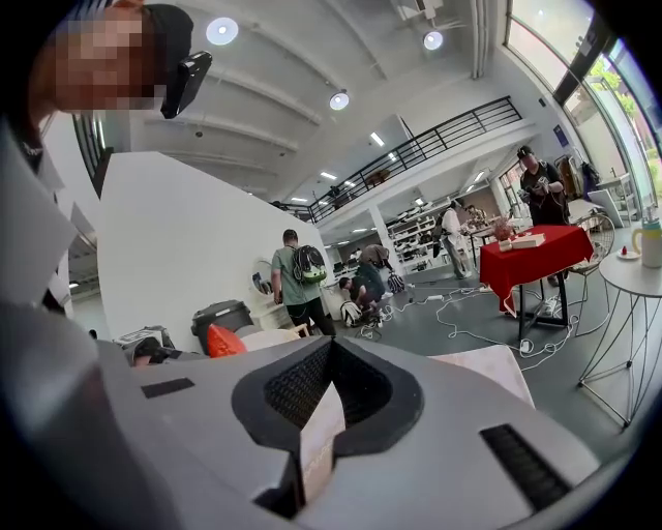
- What's the range from the camera to the spot at (357, 282)? Round it.
- 2.6 m from the camera.
- What's the camera depth reading for the spot at (206, 164)? Round it.
- The depth is 4.3 m.
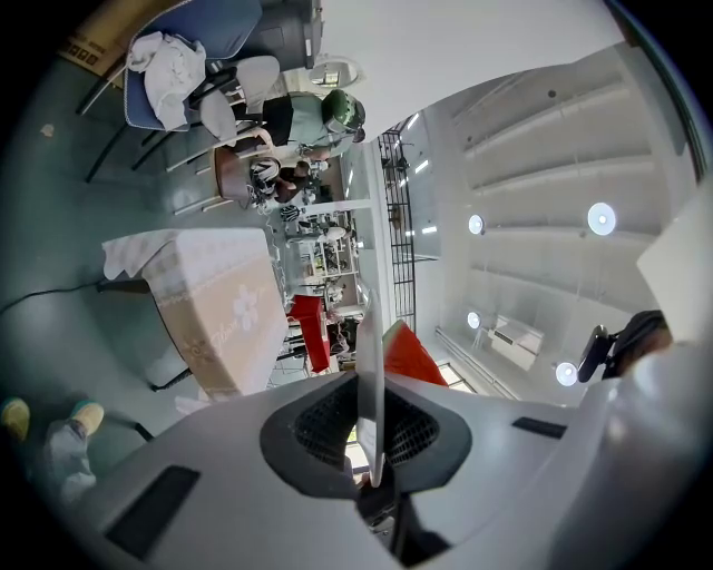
- What's the range from the camera to the spot at (262, 279)? Round it.
- 0.8 m from the camera.
- What's the camera depth reading for the spot at (419, 135)? Round it.
- The depth is 5.3 m.
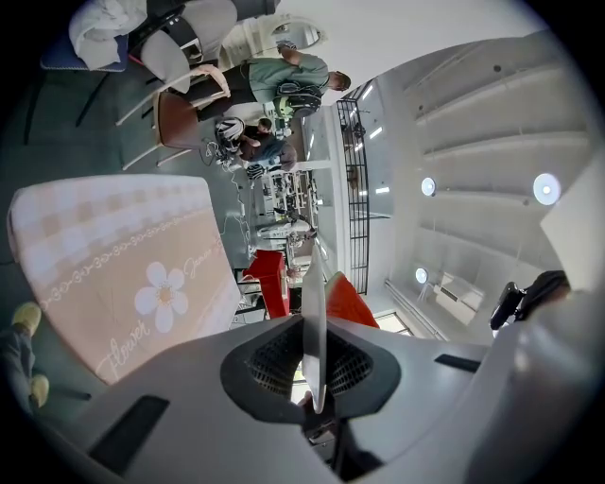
- What's the range from the camera to the spot at (251, 245)? Round it.
- 2.8 m from the camera.
- What's the camera depth reading for the spot at (346, 194)? Round it.
- The depth is 4.6 m.
